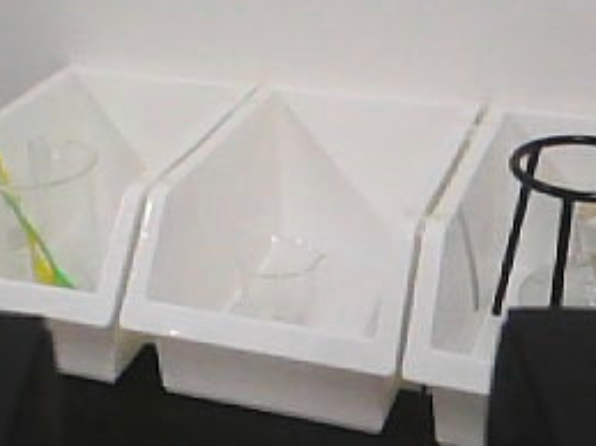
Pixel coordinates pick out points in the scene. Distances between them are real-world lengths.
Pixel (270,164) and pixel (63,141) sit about 15.1 cm from each other.
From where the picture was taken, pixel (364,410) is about 62.8 cm away.
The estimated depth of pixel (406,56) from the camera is 76.5 cm.
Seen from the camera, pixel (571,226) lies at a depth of 60.2 cm.
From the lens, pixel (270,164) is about 79.0 cm away.
